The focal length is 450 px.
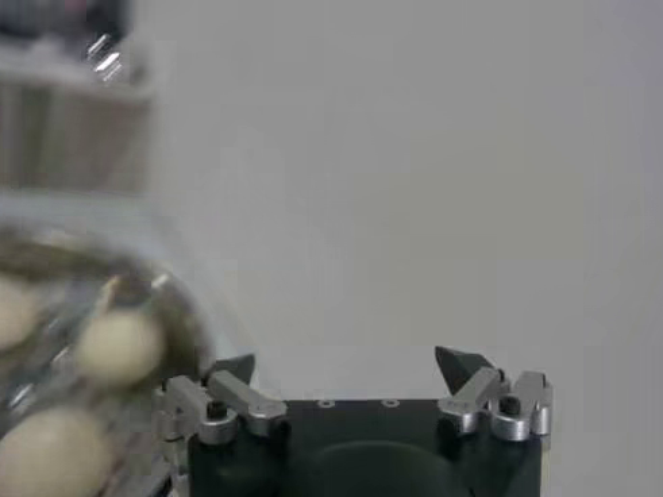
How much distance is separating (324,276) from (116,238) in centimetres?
47.1

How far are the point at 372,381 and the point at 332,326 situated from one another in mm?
87

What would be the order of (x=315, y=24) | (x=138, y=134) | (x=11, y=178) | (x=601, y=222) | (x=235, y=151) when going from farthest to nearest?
(x=11, y=178) > (x=138, y=134) > (x=235, y=151) > (x=315, y=24) > (x=601, y=222)

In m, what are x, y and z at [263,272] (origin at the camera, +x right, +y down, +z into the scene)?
(-0.101, 0.035, 0.666)

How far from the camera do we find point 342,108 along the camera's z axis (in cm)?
53.3

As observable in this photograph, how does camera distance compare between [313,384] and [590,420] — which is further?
[313,384]

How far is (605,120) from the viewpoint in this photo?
1.127 ft

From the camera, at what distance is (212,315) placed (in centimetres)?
75.6

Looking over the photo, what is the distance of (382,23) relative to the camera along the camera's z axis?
485 mm

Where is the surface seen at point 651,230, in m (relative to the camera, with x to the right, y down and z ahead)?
(0.235, -0.013, 0.326)

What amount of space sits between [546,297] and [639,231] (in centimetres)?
8.6

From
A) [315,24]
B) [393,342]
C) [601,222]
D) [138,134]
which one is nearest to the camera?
[601,222]

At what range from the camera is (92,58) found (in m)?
0.925

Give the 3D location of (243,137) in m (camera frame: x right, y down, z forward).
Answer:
(-0.137, -0.174, 0.697)

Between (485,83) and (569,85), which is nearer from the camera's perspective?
(569,85)

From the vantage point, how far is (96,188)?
112.9 centimetres

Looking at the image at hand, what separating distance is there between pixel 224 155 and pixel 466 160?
43.9 cm

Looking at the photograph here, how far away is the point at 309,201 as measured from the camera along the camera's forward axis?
0.593 metres

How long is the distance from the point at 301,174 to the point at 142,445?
37.3 centimetres

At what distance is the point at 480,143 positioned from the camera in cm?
41.4

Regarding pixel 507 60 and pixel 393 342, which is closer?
pixel 507 60

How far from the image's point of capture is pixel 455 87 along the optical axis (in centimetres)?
42.9

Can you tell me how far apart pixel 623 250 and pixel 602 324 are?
60 millimetres
